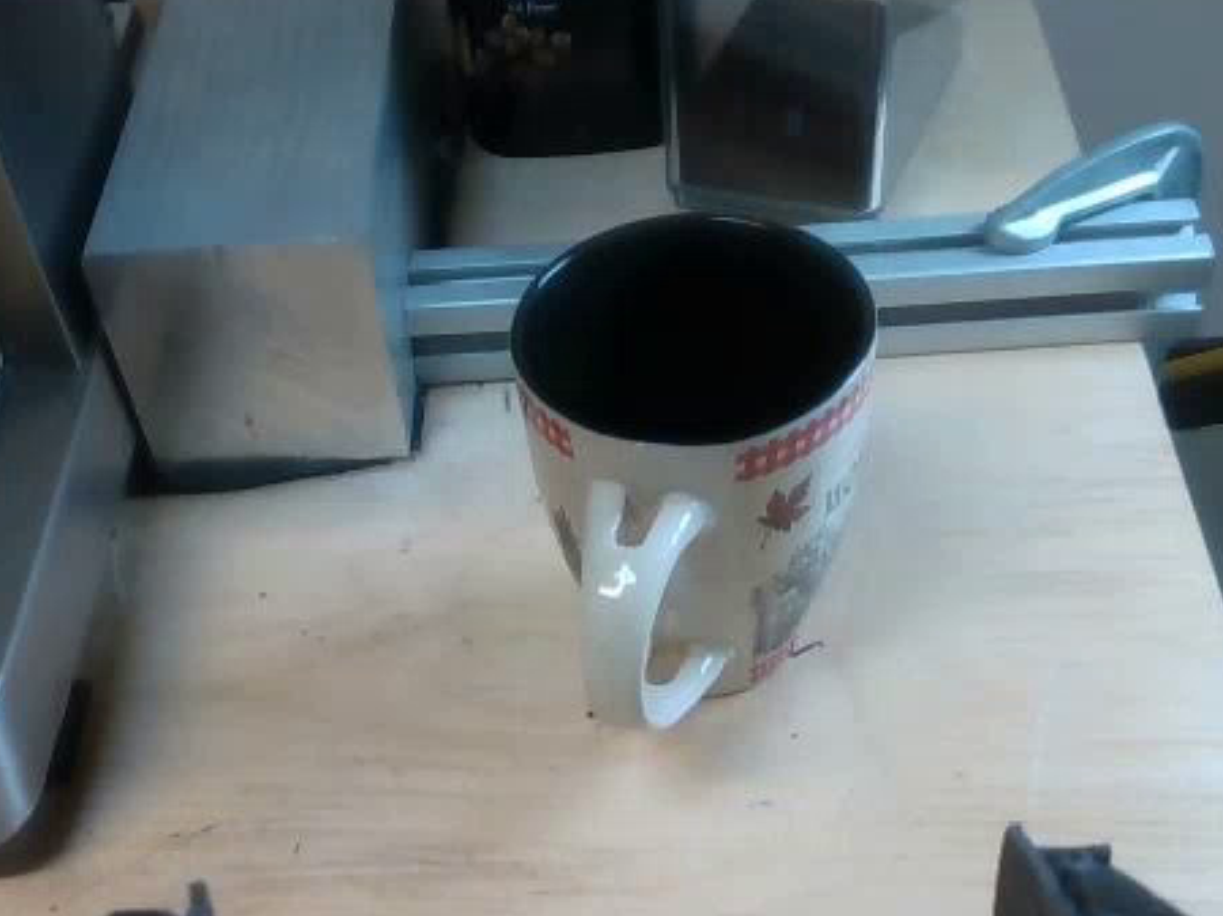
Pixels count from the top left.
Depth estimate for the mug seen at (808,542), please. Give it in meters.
~0.384 m
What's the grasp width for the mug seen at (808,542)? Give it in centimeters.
~7.5 cm
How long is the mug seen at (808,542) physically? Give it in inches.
~4.6 in
